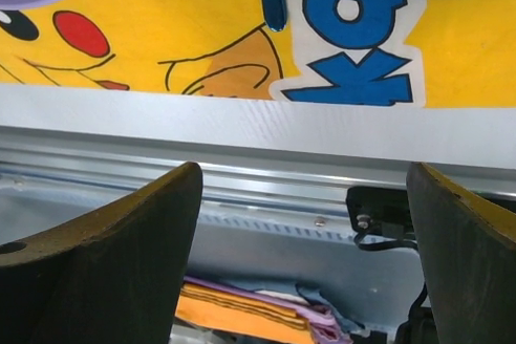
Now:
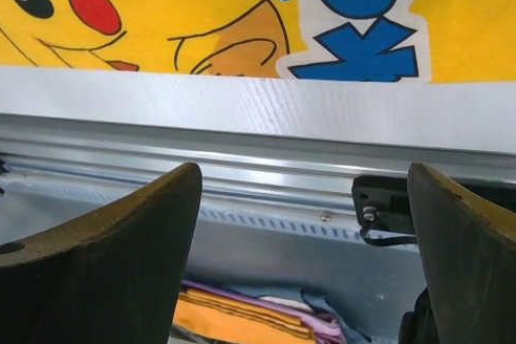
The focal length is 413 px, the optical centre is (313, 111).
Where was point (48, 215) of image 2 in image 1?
[42, 217]
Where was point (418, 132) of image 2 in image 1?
[412, 149]
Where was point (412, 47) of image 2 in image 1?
[407, 75]
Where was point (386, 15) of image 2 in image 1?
[381, 46]
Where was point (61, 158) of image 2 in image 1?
[52, 166]
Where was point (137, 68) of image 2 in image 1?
[127, 88]
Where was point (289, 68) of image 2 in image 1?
[283, 91]
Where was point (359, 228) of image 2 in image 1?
[353, 233]
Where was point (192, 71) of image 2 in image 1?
[184, 92]
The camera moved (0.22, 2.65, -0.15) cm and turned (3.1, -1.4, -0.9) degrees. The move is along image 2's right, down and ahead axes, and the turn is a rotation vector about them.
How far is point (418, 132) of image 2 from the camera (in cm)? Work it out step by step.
In image 1: (412, 149)
Lens distortion: small
With the camera's turn undone = (412, 149) rotated by (-3.1, 1.4, 0.9) degrees = (423, 174)
Shift in y = 174 - 132 = 42 px
Pixels from centre = 174 - 111 = 63 px
Depth = (focal length · move down - pixels from centre · move ahead) / shift = (413 · 2.65 - 63 · (-0.15)) / 42 = (1094.45 - (-9.45)) / 42 = 1103.9 / 42 = 26.3 cm
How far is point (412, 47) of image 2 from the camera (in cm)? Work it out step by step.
In image 1: (407, 75)
Lens distortion: small
With the camera's turn undone = (407, 75) rotated by (-3.1, 1.4, 0.9) degrees = (418, 99)
Shift in y = 99 - 47 = 52 px
Pixels from centre = 99 - 111 = -12 px
Depth = (focal length · move down - pixels from centre · move ahead) / shift = (413 · 2.65 - (-12) · (-0.15)) / 52 = (1094.45 - 1.8) / 52 = 1092.65 / 52 = 21.0 cm
